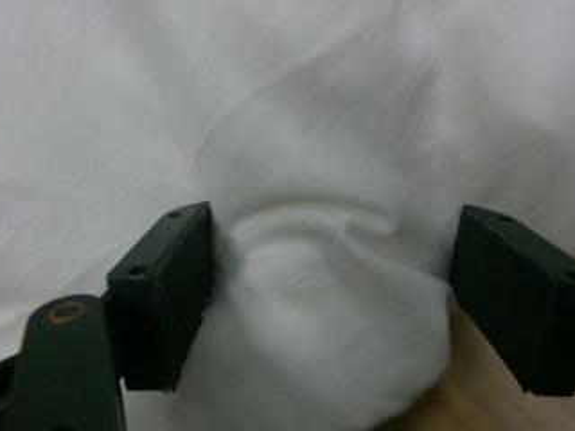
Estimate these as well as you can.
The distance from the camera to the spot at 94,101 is 15.0 cm.
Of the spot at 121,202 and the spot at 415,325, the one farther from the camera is the spot at 121,202.
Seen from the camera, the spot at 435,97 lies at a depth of 10.6 cm.
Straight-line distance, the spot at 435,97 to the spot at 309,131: 3.6 cm.
